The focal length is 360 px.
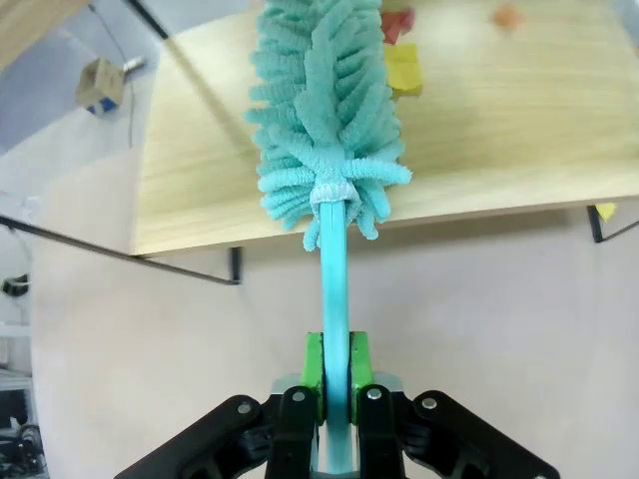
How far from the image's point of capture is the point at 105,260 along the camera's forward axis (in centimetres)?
43.1

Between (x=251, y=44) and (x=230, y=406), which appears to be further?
(x=251, y=44)

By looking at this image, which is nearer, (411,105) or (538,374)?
(411,105)

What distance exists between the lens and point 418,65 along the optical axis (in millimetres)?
205

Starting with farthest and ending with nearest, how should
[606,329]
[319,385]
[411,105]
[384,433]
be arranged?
[606,329]
[411,105]
[319,385]
[384,433]

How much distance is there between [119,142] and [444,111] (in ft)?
6.18

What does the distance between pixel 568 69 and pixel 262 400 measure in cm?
40.0

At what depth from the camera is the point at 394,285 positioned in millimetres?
341

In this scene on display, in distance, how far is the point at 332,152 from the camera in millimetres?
129

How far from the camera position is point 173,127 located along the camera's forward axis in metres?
0.24

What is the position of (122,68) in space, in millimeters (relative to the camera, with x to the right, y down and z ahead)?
(-1148, -1055, 1731)

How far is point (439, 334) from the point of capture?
0.32 metres

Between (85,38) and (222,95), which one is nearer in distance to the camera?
(222,95)

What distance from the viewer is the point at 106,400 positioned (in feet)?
1.29

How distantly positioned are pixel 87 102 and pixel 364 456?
2.18m

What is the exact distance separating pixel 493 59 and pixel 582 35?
91 mm

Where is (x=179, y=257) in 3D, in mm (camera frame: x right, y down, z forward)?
(-161, 13, 403)

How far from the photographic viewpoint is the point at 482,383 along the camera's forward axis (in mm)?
303

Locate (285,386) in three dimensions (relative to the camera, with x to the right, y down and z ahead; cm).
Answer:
(-1.0, 4.5, 11.1)

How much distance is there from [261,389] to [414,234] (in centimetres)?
22.3

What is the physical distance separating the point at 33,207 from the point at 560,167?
2.39 meters

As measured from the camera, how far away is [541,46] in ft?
0.62

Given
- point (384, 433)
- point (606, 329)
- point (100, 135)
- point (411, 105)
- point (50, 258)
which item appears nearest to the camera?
point (384, 433)
